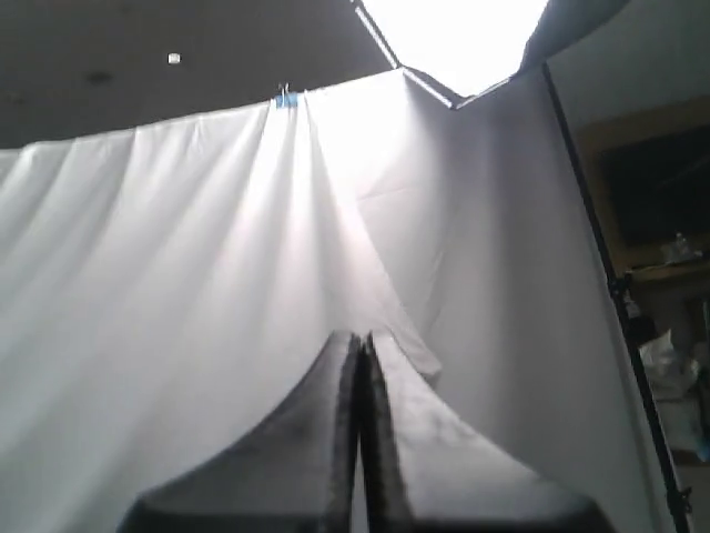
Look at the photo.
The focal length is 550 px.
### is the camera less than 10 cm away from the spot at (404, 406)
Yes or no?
yes

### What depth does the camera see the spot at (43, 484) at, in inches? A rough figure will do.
45

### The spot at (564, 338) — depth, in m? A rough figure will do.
1.15

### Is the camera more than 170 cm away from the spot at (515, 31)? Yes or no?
no

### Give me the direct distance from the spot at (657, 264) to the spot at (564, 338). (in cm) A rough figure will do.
313

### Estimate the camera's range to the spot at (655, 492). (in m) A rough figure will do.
1.08

